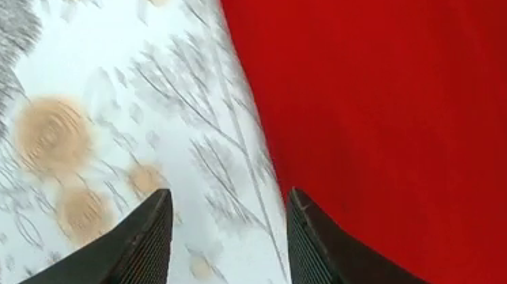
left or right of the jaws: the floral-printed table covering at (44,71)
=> left
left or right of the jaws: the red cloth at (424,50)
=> right
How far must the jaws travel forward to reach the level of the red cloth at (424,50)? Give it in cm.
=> approximately 9.1 cm
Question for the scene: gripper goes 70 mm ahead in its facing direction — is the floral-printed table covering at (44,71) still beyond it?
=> yes
